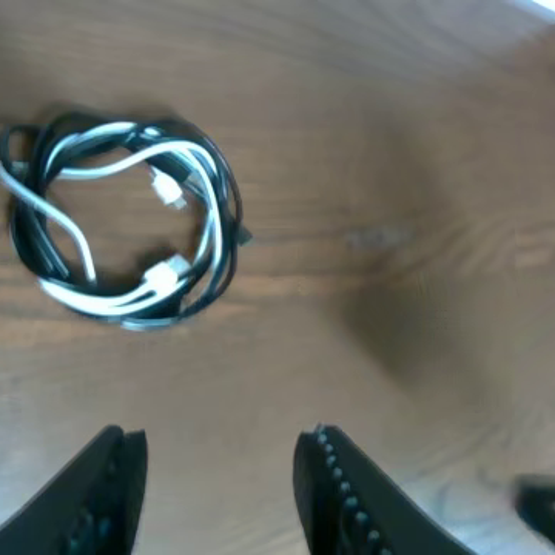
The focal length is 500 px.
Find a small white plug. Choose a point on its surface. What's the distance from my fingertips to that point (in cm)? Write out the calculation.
Where the fingertips would meet: at (217, 455), depth ≈ 9.5 cm
Small white plug: at (165, 185), depth ≈ 31.6 cm
Forward = object depth - fingertip depth = 31.6 - 9.5 = 22.1 cm
Right of the fingertips ≈ -3.5 cm
Down from the fingertips ≈ -9.2 cm
Straight-line distance = √(forward² + right² + down²) = √(22.1² + (-3.5)² + (-9.2)²) = 24.2 cm
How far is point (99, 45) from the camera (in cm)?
30.3
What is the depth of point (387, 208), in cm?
44.4
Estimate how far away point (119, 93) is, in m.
0.308
